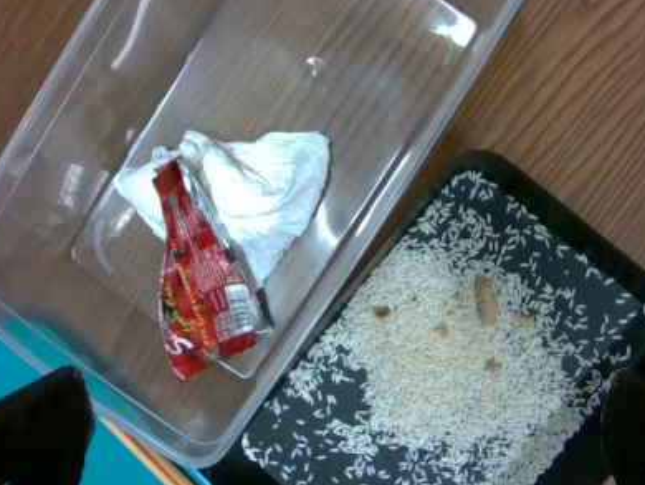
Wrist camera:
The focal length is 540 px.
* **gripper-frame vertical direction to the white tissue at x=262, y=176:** Down.
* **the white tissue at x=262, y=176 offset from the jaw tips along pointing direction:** 0.251 m.
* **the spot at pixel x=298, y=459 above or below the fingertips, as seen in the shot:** Below.
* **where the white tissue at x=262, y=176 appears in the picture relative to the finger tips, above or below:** Above.
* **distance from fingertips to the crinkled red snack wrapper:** 0.263 m.
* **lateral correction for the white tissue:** Left.
